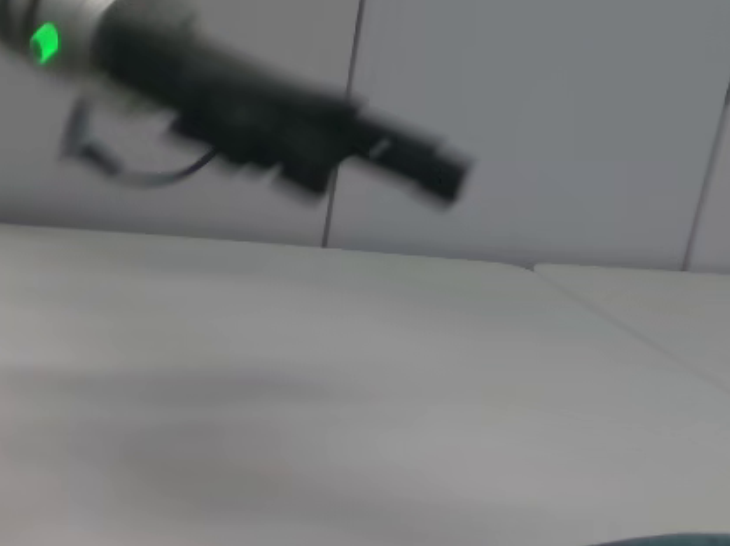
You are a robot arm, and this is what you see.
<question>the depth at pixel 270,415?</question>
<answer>57.0 cm</answer>
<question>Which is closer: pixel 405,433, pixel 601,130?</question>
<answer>pixel 405,433</answer>
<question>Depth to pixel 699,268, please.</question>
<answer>109.7 cm</answer>
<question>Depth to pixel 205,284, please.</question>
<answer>77.9 cm</answer>
